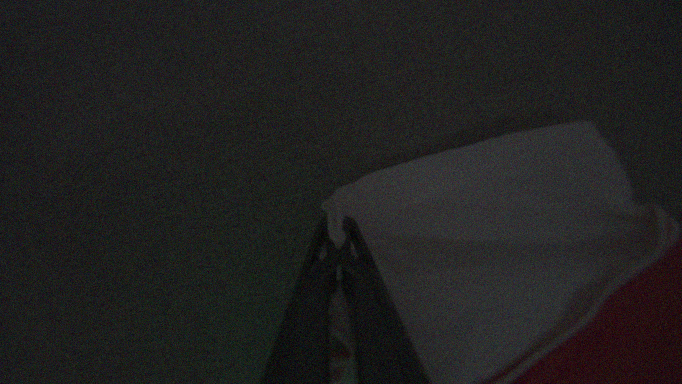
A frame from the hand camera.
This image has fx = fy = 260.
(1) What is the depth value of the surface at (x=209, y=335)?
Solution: 113 millimeters
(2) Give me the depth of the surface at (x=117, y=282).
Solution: 114 millimeters
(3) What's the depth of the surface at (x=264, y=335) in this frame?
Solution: 114 millimeters
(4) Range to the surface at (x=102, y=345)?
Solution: 110 millimeters
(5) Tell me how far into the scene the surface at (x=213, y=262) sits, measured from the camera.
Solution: 116 millimeters
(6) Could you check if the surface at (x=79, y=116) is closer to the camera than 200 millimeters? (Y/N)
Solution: Y
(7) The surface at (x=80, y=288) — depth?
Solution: 112 millimeters
